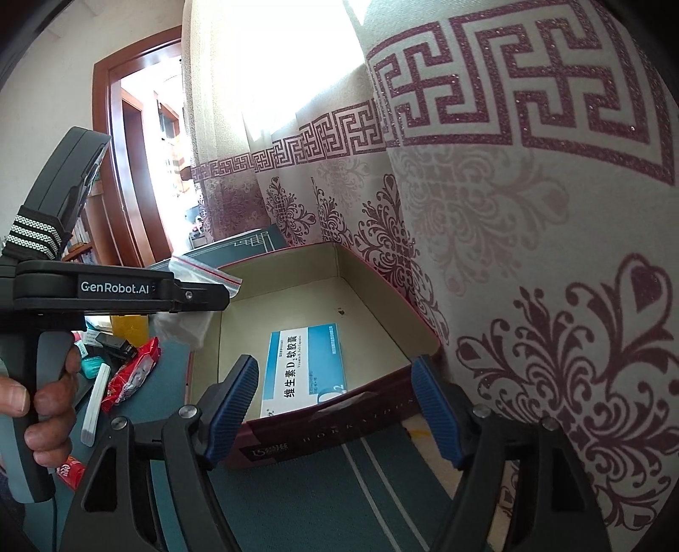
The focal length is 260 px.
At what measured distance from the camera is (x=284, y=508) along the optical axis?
12.3cm

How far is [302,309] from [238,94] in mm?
595

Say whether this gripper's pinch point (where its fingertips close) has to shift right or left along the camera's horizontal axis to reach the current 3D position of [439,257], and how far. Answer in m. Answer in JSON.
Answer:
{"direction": "right", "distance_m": 0.047}

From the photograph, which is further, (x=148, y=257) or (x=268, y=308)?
(x=148, y=257)

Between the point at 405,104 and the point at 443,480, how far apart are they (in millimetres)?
208

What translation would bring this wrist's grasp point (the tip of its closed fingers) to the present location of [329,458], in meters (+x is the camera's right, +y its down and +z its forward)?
(-0.005, 0.081, 0.028)

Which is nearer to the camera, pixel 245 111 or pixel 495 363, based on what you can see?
pixel 495 363

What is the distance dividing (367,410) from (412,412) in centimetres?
4.9

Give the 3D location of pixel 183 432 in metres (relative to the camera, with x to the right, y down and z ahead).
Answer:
(-0.044, 0.041, 0.059)

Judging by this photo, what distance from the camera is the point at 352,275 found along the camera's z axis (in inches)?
13.05

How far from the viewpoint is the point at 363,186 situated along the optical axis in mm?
237

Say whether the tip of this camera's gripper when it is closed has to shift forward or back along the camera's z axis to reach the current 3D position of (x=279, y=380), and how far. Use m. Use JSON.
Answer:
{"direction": "forward", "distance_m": 0.065}

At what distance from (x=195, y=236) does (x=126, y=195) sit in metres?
1.85

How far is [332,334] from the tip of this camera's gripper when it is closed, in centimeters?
10.6

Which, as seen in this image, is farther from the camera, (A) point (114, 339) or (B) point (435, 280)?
(A) point (114, 339)

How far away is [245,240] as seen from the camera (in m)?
0.59

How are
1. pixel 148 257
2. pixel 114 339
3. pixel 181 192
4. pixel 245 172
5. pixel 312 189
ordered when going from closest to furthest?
1. pixel 114 339
2. pixel 312 189
3. pixel 245 172
4. pixel 148 257
5. pixel 181 192

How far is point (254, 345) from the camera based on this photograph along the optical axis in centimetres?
27.2

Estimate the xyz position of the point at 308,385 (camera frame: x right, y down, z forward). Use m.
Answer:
(-0.019, 0.070, 0.187)

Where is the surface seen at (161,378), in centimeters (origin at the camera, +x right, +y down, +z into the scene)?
(-19.7, 9.8, 23.7)

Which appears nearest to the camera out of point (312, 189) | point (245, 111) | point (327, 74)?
point (327, 74)

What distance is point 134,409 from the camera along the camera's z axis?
0.641 ft

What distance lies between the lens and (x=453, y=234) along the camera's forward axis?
9.8 cm

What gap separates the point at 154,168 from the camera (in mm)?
2028

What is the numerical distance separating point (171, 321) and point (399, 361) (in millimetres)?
190

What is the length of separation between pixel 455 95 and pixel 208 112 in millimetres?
727

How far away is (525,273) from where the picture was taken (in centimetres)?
7.2
